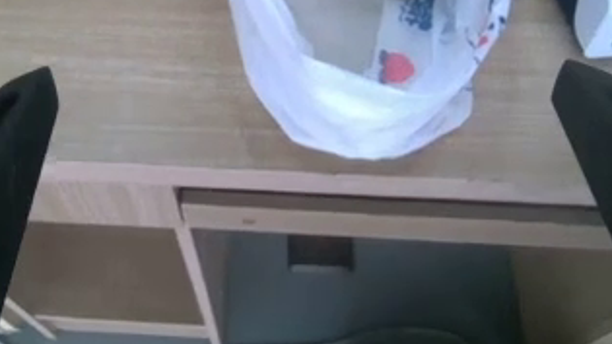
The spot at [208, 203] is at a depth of 19.3 in.
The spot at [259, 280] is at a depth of 42.8 in.
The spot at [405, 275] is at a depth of 43.9 in.
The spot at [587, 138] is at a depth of 4.8 in.
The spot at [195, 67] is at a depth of 17.5 in.
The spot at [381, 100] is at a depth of 13.5 in.
